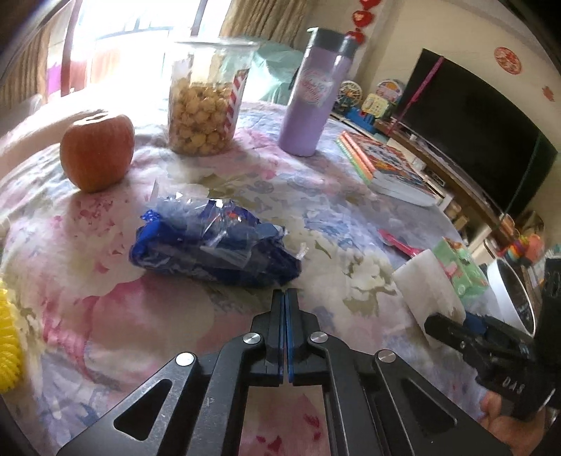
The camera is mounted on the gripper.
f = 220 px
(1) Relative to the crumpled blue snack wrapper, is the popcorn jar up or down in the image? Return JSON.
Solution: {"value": "up"}
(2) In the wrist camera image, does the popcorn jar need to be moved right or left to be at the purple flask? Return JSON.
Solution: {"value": "right"}
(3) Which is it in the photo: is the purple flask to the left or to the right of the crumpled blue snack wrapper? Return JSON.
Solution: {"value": "right"}
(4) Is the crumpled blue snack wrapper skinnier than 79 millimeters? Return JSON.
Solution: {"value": true}
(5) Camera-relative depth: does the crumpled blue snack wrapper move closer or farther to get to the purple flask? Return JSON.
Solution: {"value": "farther"}
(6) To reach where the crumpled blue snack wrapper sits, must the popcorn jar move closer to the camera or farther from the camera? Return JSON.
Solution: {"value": "closer"}
